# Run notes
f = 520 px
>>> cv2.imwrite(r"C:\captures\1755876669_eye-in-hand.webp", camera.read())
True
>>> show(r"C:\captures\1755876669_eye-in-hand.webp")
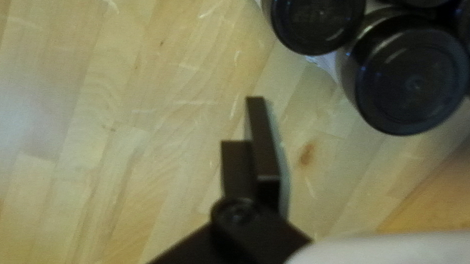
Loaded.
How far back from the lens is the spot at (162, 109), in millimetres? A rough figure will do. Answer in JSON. {"answer_mm": 367}
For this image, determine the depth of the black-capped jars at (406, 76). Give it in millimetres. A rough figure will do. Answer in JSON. {"answer_mm": 238}
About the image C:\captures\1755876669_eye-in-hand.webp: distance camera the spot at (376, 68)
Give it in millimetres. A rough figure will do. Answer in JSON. {"answer_mm": 234}
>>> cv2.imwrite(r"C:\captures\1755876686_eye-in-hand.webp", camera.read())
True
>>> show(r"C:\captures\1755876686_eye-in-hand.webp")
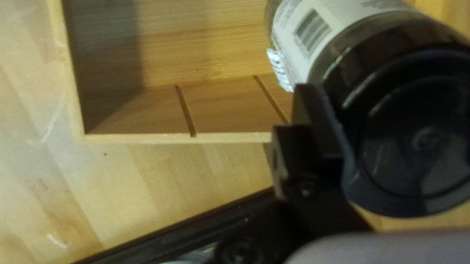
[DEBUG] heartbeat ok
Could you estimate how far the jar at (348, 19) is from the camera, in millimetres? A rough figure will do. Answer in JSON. {"answer_mm": 169}
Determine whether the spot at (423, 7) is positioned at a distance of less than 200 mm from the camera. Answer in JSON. {"answer": false}
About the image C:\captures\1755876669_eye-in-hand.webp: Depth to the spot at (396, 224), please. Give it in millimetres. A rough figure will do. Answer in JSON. {"answer_mm": 436}
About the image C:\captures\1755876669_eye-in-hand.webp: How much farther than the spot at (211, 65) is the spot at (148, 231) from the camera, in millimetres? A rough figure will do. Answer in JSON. {"answer_mm": 59}
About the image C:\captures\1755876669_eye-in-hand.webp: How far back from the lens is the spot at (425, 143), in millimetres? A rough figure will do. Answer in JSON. {"answer_mm": 413}
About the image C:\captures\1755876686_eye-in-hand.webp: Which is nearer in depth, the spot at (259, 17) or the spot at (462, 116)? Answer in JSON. {"answer": "spot at (462, 116)"}
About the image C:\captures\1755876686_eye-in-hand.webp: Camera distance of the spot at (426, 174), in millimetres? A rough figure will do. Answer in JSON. {"answer_mm": 152}
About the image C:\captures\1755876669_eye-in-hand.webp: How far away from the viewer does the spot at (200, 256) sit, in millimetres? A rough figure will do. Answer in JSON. {"answer_mm": 113}
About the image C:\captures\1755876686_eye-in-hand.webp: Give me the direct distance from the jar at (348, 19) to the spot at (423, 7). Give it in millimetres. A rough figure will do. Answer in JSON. {"answer_mm": 254}
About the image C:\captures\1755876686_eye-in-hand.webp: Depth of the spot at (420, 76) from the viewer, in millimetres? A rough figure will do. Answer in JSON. {"answer_mm": 141}
